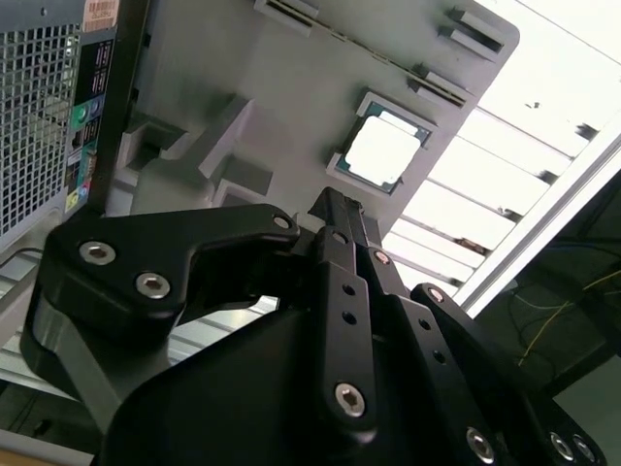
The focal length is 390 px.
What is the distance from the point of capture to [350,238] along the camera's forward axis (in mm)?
128

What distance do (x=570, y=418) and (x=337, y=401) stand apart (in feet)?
0.202

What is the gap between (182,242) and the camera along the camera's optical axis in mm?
86

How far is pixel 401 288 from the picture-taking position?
0.115 metres

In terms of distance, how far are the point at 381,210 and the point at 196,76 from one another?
0.562 ft

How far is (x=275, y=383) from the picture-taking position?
68 millimetres

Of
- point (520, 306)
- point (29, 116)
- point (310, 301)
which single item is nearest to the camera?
point (310, 301)

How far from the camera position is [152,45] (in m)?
0.255

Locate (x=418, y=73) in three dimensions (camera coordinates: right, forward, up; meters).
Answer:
(0.073, 0.255, 0.105)

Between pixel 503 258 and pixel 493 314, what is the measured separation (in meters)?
1.273

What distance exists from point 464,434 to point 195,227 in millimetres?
70

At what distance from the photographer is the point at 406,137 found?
26.6cm

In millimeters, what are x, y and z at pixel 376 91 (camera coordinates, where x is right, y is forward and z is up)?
(47, 264, 96)

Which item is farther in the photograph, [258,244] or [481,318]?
[481,318]

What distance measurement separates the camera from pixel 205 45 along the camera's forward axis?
25.4 cm

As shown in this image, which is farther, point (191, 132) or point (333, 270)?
point (191, 132)

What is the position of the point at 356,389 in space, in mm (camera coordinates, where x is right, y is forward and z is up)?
(8, 66, -27)

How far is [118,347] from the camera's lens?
6.9 cm

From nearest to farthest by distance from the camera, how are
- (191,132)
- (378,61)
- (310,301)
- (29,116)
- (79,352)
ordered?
(79,352) < (310,301) < (29,116) < (378,61) < (191,132)

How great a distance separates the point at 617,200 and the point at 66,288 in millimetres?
1456

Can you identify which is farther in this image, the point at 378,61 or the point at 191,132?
the point at 191,132

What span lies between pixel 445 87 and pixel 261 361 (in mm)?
224

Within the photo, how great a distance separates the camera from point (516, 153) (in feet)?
0.955
